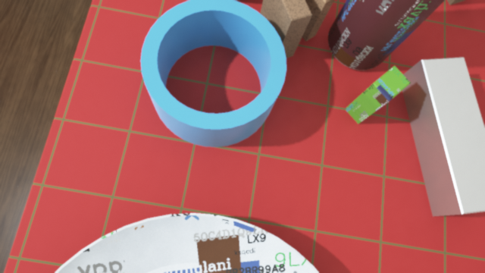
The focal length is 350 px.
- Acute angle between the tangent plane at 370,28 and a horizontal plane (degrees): 90
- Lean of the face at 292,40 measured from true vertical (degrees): 0
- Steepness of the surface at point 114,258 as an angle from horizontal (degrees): 34
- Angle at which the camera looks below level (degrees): 74
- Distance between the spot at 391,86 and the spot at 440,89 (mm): 52
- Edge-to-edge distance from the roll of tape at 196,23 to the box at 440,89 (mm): 108
